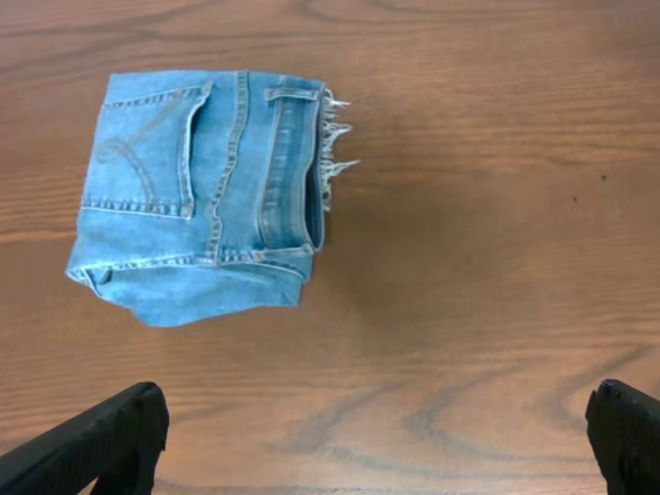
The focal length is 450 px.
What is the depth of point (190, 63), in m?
0.507
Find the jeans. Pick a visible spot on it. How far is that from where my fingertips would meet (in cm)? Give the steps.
Where the fingertips would meet: pixel (373, 405), depth ≈ 9.5 cm
Jeans: pixel (212, 165), depth ≈ 39.4 cm
Ahead = object depth - fingertip depth = 39.4 - 9.5 = 29.9 cm
Right of the fingertips ≈ -14.6 cm
Down from the fingertips ≈ -10.6 cm
Straight-line distance = √(ahead² + right² + down²) = √(29.9² + (-14.6)² + (-10.6)²) = 34.9 cm
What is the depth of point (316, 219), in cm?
39.9
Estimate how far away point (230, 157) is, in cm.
39.2
